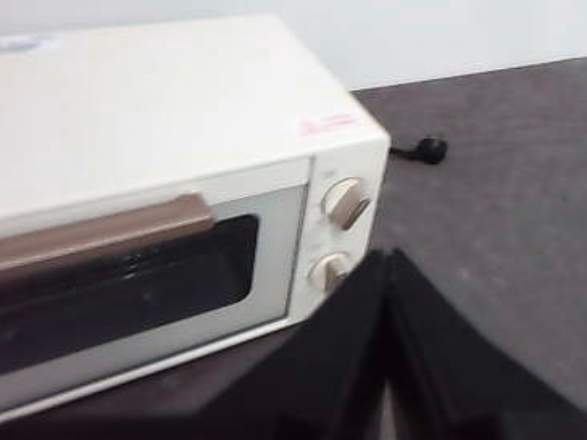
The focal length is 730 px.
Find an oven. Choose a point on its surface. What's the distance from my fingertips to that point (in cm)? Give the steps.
Where the fingertips would meet: at (391, 302), depth ≈ 12.3 cm
Oven: at (100, 221), depth ≈ 42.9 cm
Forward = object depth − fingertip depth = 42.9 − 12.3 = 30.6 cm
Right of the fingertips ≈ -16.7 cm
Down from the fingertips ≈ 2.6 cm
Total distance = √(forward² + right² + down²) = √(30.6² + (-16.7)² + 2.6²) = 35.0 cm
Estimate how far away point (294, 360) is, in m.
0.090
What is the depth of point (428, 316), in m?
0.102
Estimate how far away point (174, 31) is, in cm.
60.4
